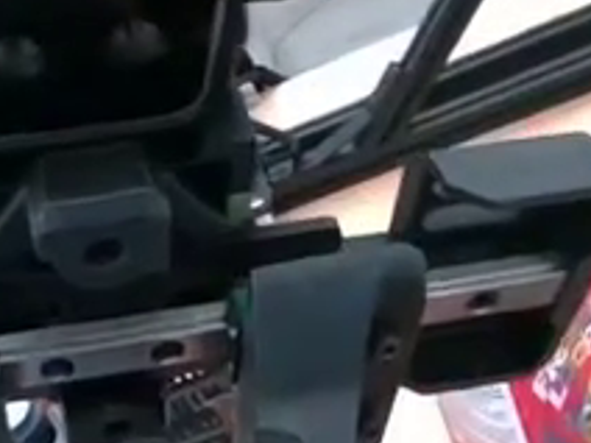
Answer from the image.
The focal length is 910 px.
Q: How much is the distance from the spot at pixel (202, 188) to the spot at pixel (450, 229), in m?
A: 0.046 metres
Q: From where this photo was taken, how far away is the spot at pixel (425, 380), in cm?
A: 19.5 centimetres
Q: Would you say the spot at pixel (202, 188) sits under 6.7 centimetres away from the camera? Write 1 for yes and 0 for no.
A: 0
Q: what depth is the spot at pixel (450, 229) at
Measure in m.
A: 0.173 metres
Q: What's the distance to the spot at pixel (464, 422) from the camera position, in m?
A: 0.341 metres
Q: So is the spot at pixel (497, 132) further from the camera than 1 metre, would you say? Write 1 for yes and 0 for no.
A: 0
